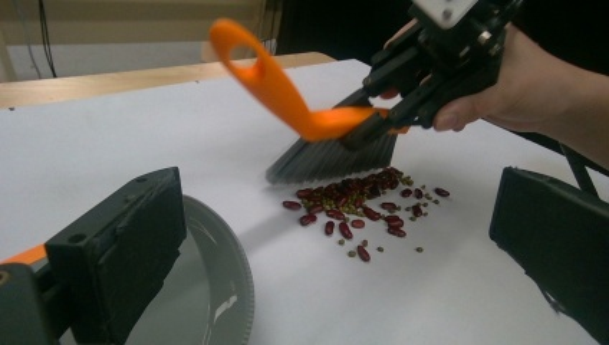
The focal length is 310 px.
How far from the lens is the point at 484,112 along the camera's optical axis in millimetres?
238

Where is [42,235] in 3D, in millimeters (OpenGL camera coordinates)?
(-171, -41, -201)

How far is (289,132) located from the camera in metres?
0.379

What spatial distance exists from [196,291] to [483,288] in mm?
218

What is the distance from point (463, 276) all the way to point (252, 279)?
0.587 ft

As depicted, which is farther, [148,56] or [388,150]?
[148,56]

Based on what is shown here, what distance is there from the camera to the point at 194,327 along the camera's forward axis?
0.571 feet

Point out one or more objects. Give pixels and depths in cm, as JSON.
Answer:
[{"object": "grey bristles", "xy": [331, 154], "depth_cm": 27.0}]

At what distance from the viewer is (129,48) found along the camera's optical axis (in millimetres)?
1417

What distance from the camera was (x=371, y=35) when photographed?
43.63 inches

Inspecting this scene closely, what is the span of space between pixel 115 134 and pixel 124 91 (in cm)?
11.8

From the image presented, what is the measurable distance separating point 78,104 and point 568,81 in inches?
18.03

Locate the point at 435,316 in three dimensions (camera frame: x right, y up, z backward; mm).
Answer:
(92, -101, -217)

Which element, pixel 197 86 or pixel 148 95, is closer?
pixel 148 95

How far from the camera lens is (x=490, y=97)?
0.236 meters

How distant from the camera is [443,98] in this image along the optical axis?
0.737 feet

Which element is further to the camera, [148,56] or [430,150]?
[148,56]

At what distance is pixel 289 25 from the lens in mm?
1479
